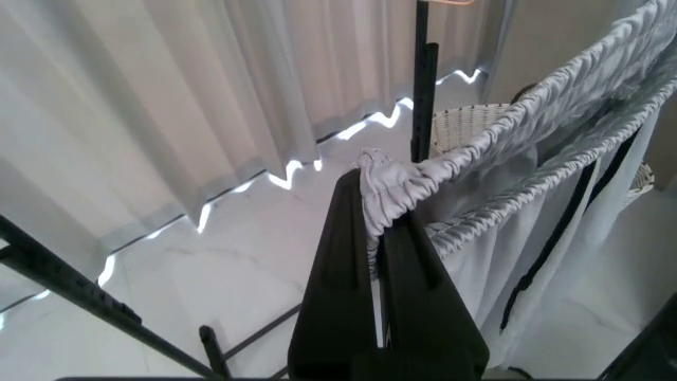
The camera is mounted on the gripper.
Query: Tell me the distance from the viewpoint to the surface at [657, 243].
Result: around 110.9 cm
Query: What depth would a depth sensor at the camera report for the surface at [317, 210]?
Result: around 141.4 cm
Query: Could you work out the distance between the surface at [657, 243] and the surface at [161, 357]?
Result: around 163.5 cm
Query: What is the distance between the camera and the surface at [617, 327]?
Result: around 96.8 cm
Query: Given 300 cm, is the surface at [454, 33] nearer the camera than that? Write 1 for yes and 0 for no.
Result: 1
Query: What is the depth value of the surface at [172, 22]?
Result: around 102.4 cm
